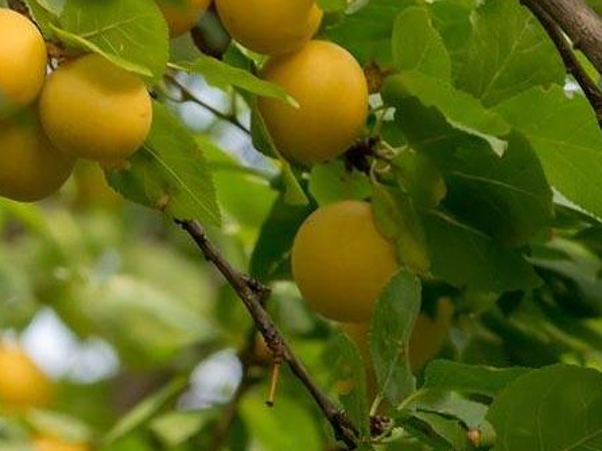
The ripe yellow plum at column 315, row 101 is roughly three centimetres across.
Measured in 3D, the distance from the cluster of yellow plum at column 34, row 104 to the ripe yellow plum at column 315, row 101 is eight centimetres.
